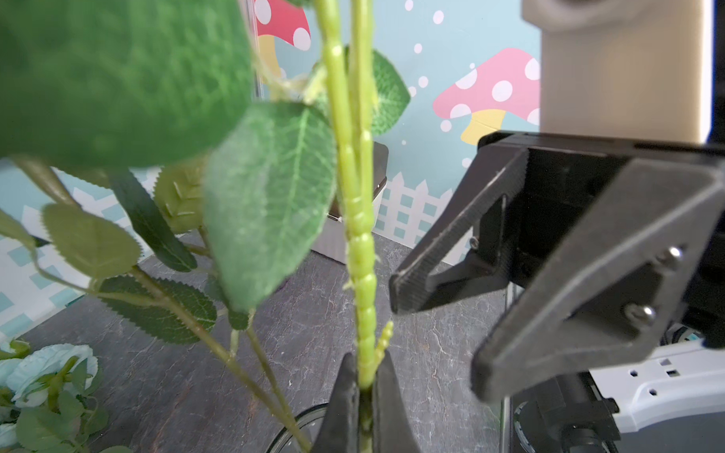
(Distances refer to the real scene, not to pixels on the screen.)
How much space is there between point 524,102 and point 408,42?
9.14 inches

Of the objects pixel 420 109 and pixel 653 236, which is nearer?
pixel 653 236

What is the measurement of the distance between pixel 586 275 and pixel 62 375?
0.540m

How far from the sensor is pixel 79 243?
0.097 metres

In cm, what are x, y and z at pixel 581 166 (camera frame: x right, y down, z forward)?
(8.5, -2.2, 10.1)

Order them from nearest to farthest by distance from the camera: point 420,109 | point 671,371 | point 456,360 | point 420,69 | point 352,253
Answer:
point 352,253 → point 671,371 → point 456,360 → point 420,69 → point 420,109

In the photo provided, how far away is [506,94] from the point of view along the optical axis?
1.498 feet

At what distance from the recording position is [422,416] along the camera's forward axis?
0.396m

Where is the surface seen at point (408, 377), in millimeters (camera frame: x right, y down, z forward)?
(76, 229, 436)

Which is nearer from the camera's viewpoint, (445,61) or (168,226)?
(168,226)

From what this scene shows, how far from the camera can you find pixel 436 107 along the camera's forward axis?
519mm

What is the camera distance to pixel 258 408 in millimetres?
385

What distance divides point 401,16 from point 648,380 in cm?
58.7

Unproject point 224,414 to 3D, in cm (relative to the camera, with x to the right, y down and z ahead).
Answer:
(-19.1, 24.3, 37.4)

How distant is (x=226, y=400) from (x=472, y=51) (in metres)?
0.645

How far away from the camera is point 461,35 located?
0.443m

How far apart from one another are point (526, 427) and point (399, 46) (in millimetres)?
610

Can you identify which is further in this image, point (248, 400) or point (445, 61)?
point (445, 61)

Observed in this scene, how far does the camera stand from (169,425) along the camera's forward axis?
0.358 m

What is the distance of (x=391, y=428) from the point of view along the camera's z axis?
63 millimetres

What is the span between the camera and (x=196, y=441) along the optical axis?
0.350 metres

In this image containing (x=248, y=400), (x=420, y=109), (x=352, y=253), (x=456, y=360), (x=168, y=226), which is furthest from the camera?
(x=420, y=109)

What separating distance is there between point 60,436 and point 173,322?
0.324 meters
